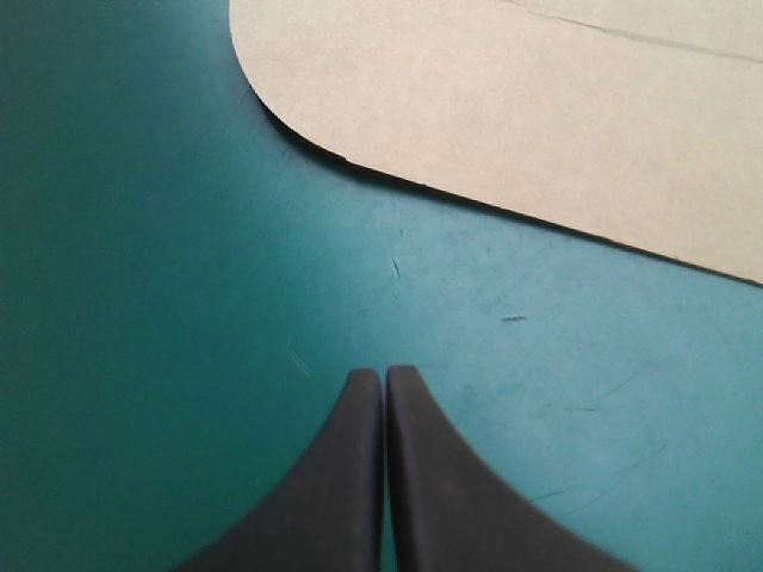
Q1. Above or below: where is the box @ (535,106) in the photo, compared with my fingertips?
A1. above

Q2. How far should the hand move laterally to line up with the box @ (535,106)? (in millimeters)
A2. right 68 millimetres

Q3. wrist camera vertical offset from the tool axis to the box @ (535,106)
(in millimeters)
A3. up 42 millimetres

